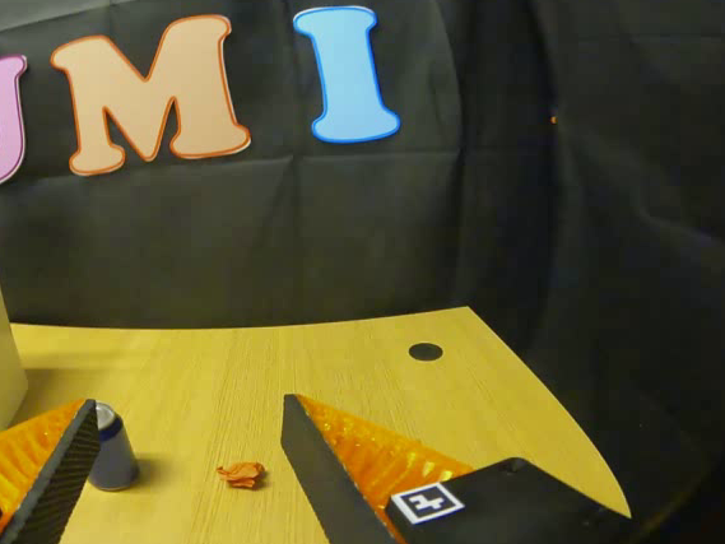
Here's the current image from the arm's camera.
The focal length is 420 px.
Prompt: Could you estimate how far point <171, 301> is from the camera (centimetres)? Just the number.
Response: 73.5

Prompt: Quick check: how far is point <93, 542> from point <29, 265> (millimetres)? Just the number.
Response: 677

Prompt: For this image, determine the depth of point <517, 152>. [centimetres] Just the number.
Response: 79.3

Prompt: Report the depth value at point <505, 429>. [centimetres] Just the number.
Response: 46.5

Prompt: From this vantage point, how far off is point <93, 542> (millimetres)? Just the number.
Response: 245

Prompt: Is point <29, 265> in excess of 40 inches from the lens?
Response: nope

